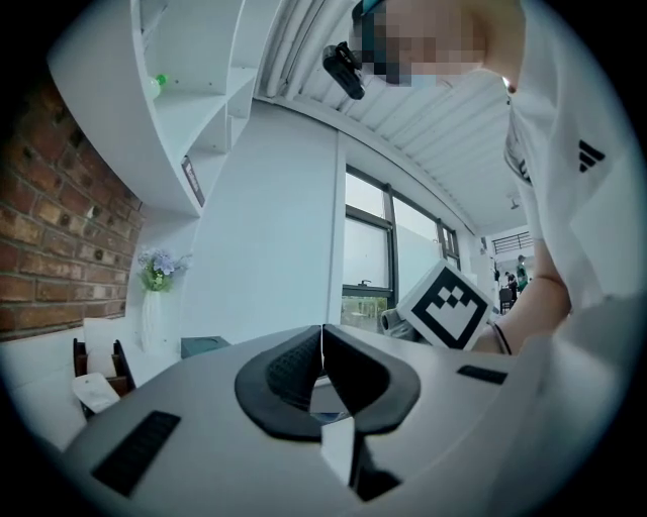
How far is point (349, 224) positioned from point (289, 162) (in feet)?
2.781

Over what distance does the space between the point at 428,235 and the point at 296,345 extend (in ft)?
10.035

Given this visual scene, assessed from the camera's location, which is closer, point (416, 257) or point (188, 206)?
point (188, 206)

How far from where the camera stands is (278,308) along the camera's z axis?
848mm

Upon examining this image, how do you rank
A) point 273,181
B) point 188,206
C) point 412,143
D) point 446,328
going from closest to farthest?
1. point 446,328
2. point 188,206
3. point 273,181
4. point 412,143

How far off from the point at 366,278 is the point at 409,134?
1.901 metres

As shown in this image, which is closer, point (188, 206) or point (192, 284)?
point (188, 206)

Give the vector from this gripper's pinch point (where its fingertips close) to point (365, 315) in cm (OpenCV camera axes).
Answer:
(46.8, 62.2, 144.1)

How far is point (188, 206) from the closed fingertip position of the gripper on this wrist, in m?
0.586

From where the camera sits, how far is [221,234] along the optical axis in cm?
78.6

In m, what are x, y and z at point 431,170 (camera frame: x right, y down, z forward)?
(1.753, -1.339, 1.949)

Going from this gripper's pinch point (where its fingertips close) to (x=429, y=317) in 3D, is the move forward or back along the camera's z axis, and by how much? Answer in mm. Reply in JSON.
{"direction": "back", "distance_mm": 18}

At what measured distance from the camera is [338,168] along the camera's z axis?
129.3cm

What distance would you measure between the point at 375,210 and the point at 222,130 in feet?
5.958

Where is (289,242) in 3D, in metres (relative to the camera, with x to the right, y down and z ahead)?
(-0.204, -0.069, 0.959)

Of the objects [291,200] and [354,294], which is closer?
[291,200]

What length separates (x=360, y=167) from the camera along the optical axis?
183.4 cm

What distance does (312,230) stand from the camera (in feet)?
3.455

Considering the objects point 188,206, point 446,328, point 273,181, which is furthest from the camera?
point 273,181

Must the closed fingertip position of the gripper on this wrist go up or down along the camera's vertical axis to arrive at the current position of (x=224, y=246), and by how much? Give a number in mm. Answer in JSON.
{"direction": "up", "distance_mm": 91}

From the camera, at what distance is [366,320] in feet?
5.073

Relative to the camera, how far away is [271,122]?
1090mm

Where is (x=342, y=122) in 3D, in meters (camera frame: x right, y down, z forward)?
(0.220, -1.404, 1.326)

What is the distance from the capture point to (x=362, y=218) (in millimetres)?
1650

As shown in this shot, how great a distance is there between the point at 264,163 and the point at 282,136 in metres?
0.375

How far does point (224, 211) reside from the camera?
0.814 m

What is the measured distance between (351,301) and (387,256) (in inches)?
28.68
